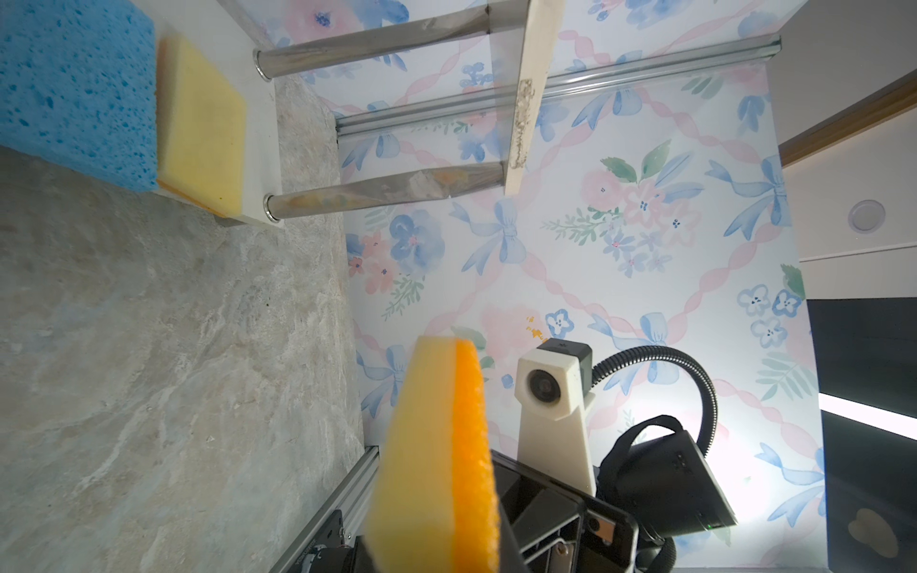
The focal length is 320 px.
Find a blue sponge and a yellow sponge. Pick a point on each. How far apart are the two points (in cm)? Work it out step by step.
Blue sponge: pixel (78, 48), depth ≈ 18.9 cm
Yellow sponge: pixel (198, 102), depth ≈ 26.2 cm
Difference across the image ≈ 1.7 cm
Depth difference = 26.2 − 18.9 = 7.3 cm
Distance = √(difference across the image² + depth difference²) = √(1.7² + 7.3²) = 7.5 cm
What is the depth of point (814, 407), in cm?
64.3
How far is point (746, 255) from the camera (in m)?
0.666
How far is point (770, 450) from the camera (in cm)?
65.2
